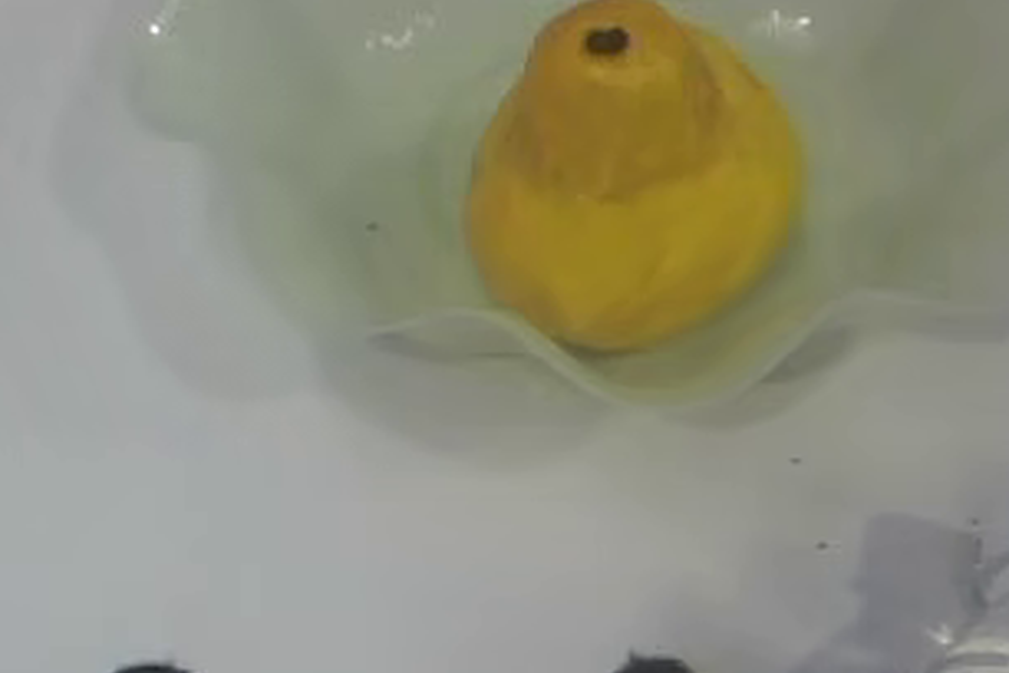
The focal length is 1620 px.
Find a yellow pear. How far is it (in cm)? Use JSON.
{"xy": [641, 166], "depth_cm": 32.4}
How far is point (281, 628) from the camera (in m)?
0.338
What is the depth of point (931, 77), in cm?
39.4
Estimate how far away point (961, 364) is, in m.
0.369
